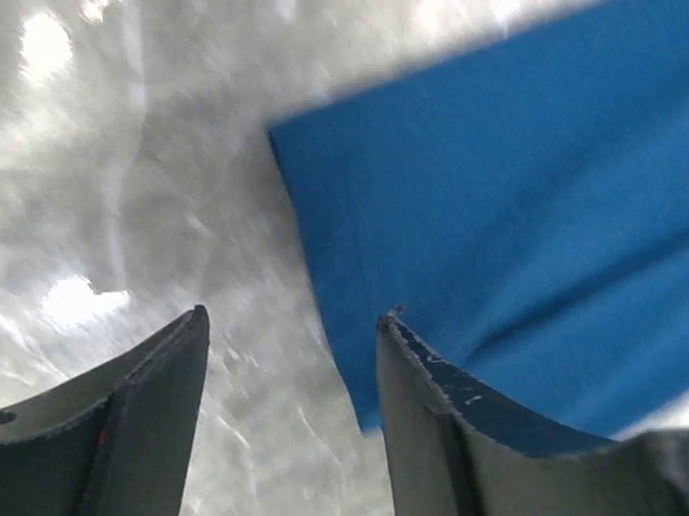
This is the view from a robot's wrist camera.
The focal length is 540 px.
Depth-wise, along the approach, the blue cloth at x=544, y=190 lies in front of the fingers by 7.4 centimetres.
The sideways correction needed to align the end effector with the blue cloth is 9.5 centimetres to the right.
